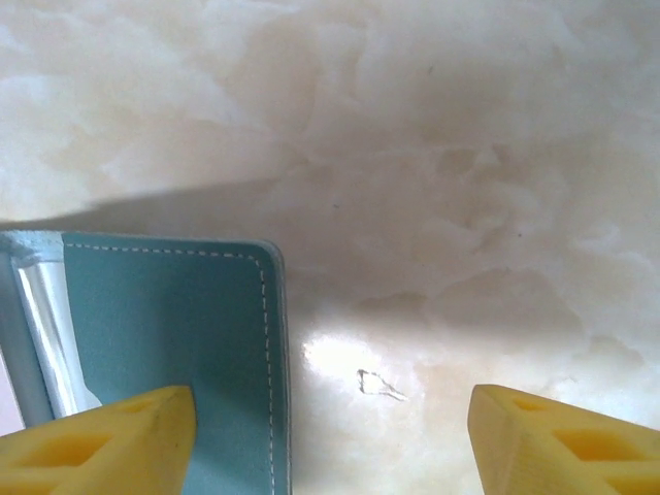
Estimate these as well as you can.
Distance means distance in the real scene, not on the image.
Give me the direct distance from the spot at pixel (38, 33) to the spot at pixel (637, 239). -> 16.1 cm.
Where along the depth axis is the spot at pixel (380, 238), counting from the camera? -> 10.9 cm.
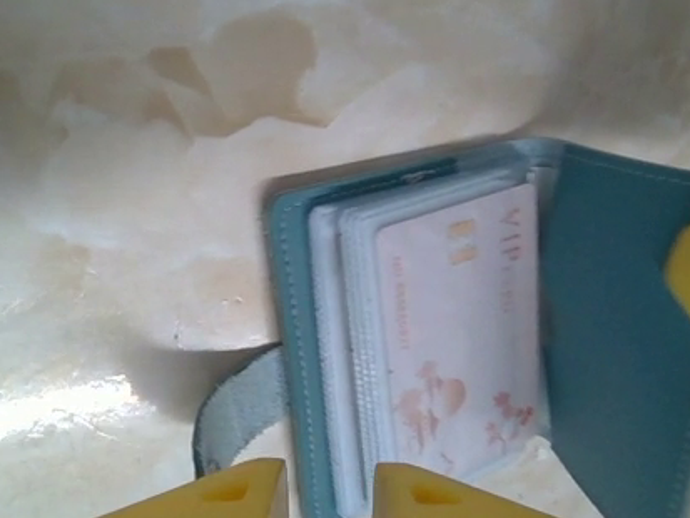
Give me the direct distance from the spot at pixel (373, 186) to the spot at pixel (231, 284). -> 4.4 cm.
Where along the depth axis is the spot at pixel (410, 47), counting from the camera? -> 17.0 cm.
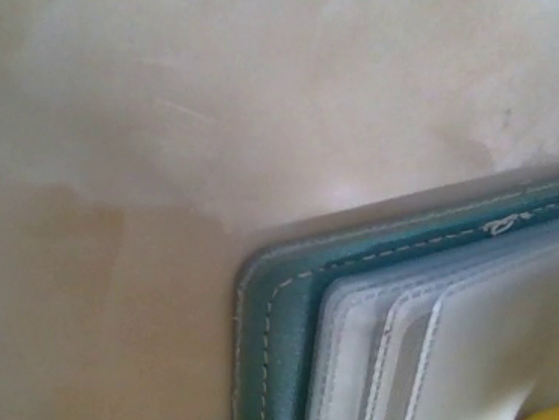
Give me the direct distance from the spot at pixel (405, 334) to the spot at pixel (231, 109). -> 4.0 cm.
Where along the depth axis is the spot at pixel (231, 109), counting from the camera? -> 6.5 cm.
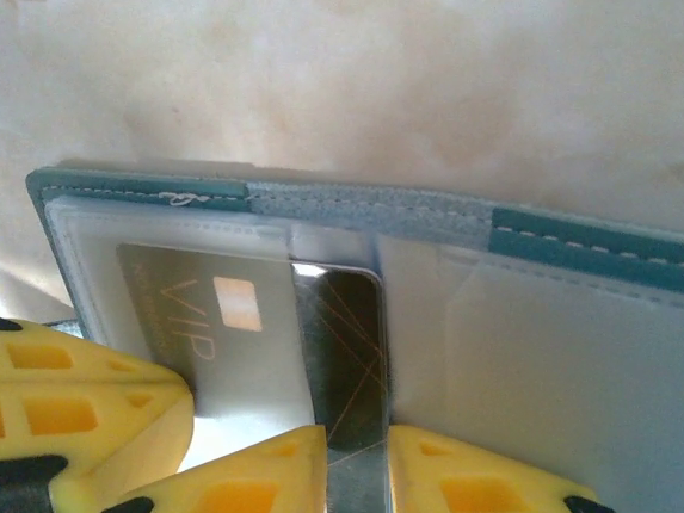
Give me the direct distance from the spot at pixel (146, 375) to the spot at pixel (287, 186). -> 5.2 cm.
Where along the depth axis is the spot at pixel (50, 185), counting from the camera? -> 10.6 cm.
